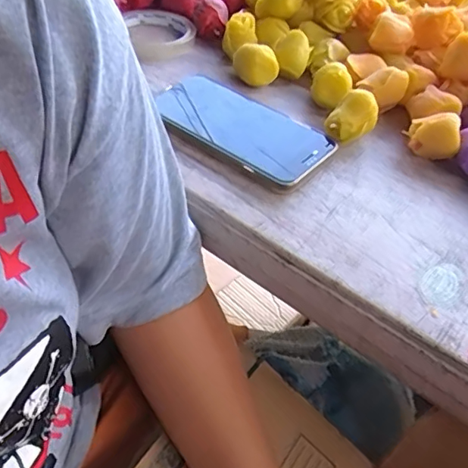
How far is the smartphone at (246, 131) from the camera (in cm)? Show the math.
Opposite edges: (160, 92), (318, 166)
Real size across the line of sight ≈ 14.5 cm
Size in pixels = √((318 − 160)² + (166 − 92)²) = 174 px
Focal length ≈ 520 px
Distance from the camera = focal length × real size ÷ size in pixels = 520 × 14.5 ÷ 174 = 43.3 cm
